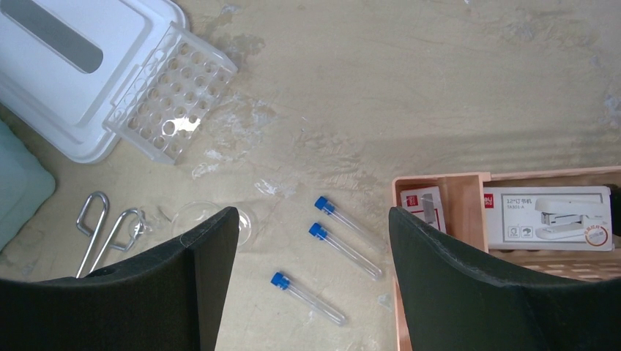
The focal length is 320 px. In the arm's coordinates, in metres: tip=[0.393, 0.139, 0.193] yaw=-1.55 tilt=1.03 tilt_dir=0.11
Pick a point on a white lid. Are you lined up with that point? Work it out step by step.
White lid: at (65, 71)
Where the gripper would land if it went straight down: (340, 218)
Error right in the image ≈ -0.318 m
Error up in the image ≈ 0.171 m
Image right, in the arm's axes = (cos(yaw), sin(yaw)) = (cos(-1.55), sin(-1.55)) = (0.021, -1.000)
Image up, in the arm's axes = (-sin(yaw), cos(yaw)) = (1.000, 0.021)
Move = error right × image right + error up × image up = -0.318 × (0.021, -1.000) + 0.171 × (1.000, 0.021) = (0.164, 0.322) m
Goal = tip + move = (0.393, 0.139) + (0.164, 0.322) = (0.557, 0.461) m
Length of the move = √(0.164² + 0.322²) = 0.361 m
Lined up (within 0.02 m)? 0.361 ≥ 0.02, so no
